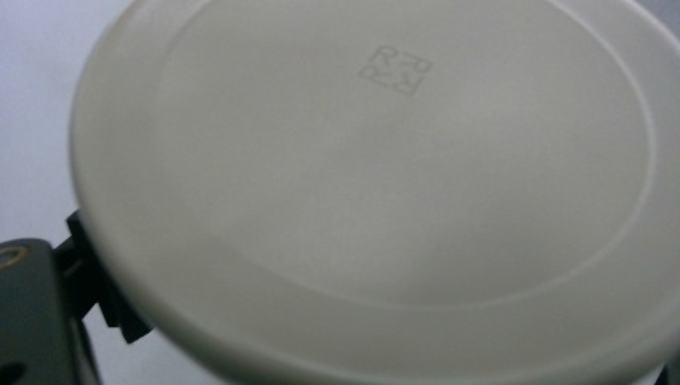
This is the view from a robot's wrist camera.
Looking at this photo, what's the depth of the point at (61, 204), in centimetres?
about 19.3 centimetres
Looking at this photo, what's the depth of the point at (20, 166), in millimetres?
about 206 millimetres
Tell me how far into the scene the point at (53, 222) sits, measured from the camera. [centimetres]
about 18.7 centimetres
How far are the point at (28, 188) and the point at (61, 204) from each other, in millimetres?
about 26 millimetres
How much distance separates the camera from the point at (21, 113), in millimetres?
about 224 millimetres
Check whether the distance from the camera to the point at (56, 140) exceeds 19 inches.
no
